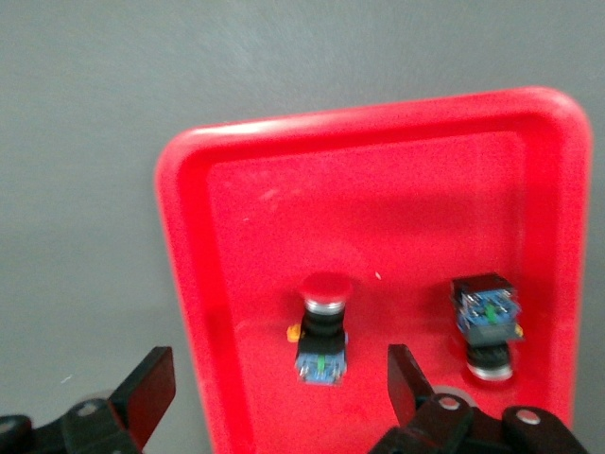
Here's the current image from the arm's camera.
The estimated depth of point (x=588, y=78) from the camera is 22.9 cm.
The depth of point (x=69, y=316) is 29.8 cm.
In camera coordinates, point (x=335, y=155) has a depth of 24.9 cm.
